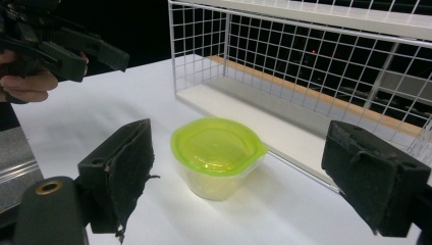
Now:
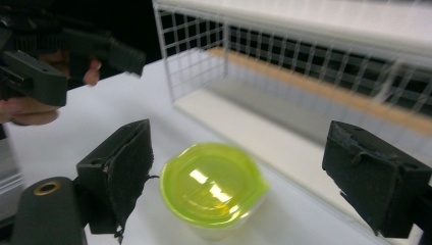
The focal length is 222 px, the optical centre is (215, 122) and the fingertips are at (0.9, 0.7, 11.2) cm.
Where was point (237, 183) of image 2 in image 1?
[239, 148]
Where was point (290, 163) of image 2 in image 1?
[284, 145]
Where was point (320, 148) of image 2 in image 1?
[309, 135]
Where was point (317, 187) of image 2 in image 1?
[306, 162]
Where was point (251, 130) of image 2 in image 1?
[248, 118]
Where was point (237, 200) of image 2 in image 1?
[240, 160]
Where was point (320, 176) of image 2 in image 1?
[311, 156]
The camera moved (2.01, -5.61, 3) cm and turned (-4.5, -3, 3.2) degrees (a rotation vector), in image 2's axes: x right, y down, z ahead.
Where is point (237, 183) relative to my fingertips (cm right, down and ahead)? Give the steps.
In image 1: (239, 148)
Lens distortion: small
With the camera's turn undone = (239, 148) rotated by (4.5, 3, -3.2) degrees = (252, 129)
Parallax in y = 129 - 183 = -54 px
Pixels from centre = 129 - 122 = 7 px
Depth = (focal length * move down - pixels from centre * move ahead) / parallax = (222 * (-5.61) - 7 * 3) / (-54) = (-1245.42 - 21) / (-54) = -1266.42 / (-54) = 23.5 cm
Right of the camera = (x - centre x) * depth / focal length = (237 - 215) * 23.5 / 222 = 2.3 cm
Down from the camera = (y - centre y) * depth / focal length = (183 - 122) * 23.5 / 222 = 6.5 cm
Offset = (right, down, depth) - fingertips = (2.3, 6.5, 23.5) - (0.9, 0.7, 11.2) = (1.4, 5.8, 12.3) cm
Would closing now pinch that exact spot? no
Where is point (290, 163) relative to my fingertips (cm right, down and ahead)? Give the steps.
In image 1: (284, 145)
Lens distortion: small
With the camera's turn undone = (284, 145) rotated by (4.5, 3, -3.2) degrees = (297, 123)
Parallax in y = 123 - 163 = -40 px
Pixels from centre = 123 - 122 = 1 px
Depth = (focal length * move down - pixels from centre * move ahead) / parallax = (222 * (-5.61) - 1 * 3) / (-40) = (-1245.42 - 3) / (-40) = -1248.42 / (-40) = 31.2 cm
Right of the camera: about 10.6 cm
Down from the camera: about 5.9 cm
Offset = (right, down, depth) - fingertips = (10.6, 5.9, 31.2) - (0.9, 0.7, 11.2) = (9.7, 5.2, 20.0) cm
Would closing now pinch that exact spot? no
